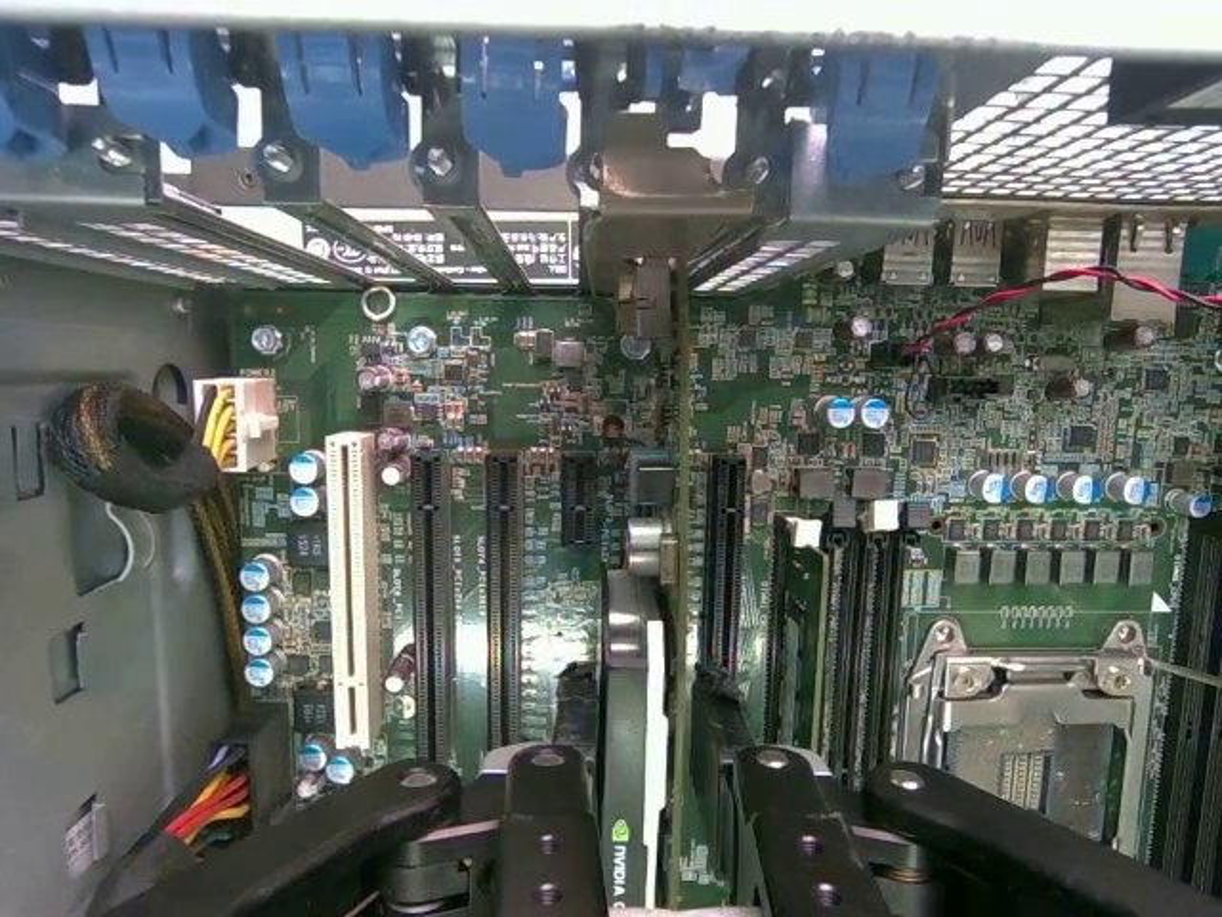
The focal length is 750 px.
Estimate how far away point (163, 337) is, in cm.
18.3
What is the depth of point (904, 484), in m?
0.214
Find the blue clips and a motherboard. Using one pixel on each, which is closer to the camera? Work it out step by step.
Blue clips: pixel (505, 86), depth ~ 8.2 cm
Motherboard: pixel (991, 381), depth ~ 20.3 cm
Depths: 8.2 < 20.3
Answer: blue clips
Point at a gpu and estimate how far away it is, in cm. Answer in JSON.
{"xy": [636, 736], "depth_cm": 13.7}
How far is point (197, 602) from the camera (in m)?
0.201
